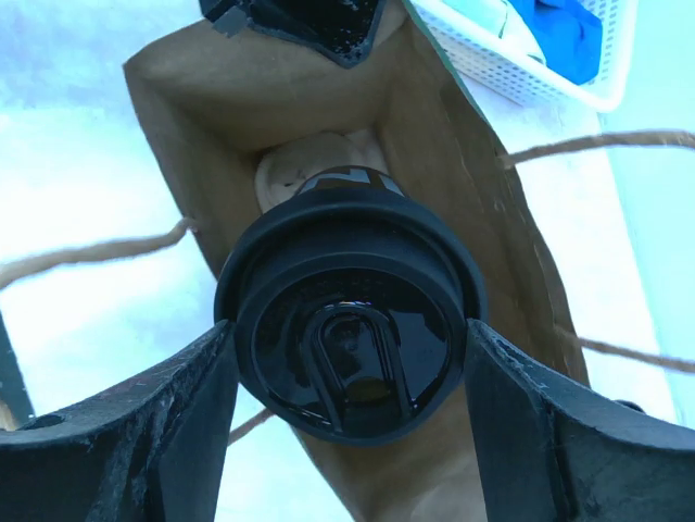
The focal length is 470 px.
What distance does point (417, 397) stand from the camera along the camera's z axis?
14.6 centimetres

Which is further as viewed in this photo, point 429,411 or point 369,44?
point 369,44

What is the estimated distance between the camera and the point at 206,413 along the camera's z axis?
0.364 ft

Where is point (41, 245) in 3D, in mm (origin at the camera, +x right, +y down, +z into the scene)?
(-232, -12, 364)

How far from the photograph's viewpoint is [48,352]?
0.359 metres

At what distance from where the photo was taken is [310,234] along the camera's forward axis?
0.429 ft

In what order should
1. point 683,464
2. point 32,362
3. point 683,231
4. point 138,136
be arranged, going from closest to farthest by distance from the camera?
point 683,464 → point 32,362 → point 138,136 → point 683,231

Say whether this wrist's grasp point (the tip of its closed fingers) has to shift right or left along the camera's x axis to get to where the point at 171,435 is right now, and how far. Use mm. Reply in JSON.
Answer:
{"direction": "left", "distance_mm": 36}

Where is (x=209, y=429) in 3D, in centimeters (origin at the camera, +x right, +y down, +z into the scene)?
(-3.3, 4.0, 11.2)

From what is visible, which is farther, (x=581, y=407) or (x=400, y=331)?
(x=400, y=331)

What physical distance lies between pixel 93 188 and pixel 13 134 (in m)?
0.066

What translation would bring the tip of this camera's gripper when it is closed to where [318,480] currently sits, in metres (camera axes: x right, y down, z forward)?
(-0.029, 0.181, 0.284)

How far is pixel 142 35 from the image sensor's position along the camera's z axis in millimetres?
406

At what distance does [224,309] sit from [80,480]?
8.3 cm

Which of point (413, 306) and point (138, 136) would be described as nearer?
point (413, 306)

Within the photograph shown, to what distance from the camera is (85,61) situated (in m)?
0.387

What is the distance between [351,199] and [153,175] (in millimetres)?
319

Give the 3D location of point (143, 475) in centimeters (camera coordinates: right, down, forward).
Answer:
(-3.4, 3.6, 8.0)

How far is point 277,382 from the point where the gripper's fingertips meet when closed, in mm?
29

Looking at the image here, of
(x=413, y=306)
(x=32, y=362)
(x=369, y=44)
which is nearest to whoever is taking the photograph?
(x=413, y=306)

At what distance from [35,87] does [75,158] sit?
0.197 ft

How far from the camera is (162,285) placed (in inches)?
15.54

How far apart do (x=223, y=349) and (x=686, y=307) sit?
0.684 m

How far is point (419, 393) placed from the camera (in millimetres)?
146

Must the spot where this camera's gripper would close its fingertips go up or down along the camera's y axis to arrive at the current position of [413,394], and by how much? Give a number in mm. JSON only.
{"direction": "down", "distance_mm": 20}

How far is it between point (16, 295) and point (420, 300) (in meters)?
0.345

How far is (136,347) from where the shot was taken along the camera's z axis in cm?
38.3
